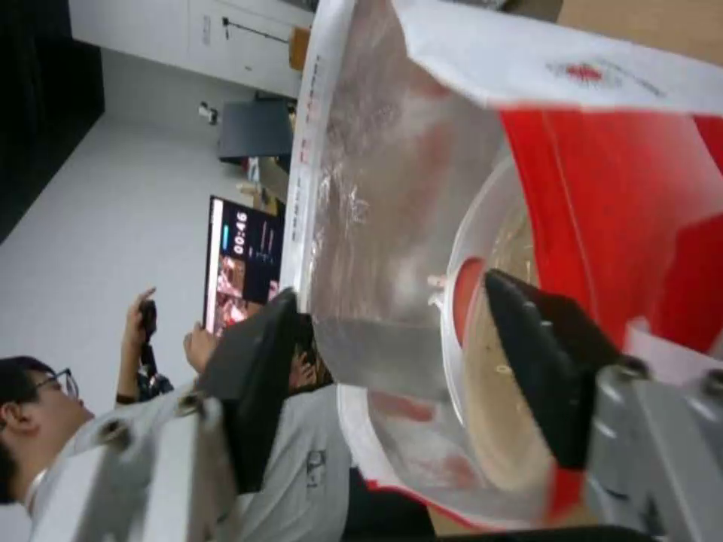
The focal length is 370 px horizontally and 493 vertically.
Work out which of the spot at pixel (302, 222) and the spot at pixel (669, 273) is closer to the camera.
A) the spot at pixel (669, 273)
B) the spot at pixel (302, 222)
A
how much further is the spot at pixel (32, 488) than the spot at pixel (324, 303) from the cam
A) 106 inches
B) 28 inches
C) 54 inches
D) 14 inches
D
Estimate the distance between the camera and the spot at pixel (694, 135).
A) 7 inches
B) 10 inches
A
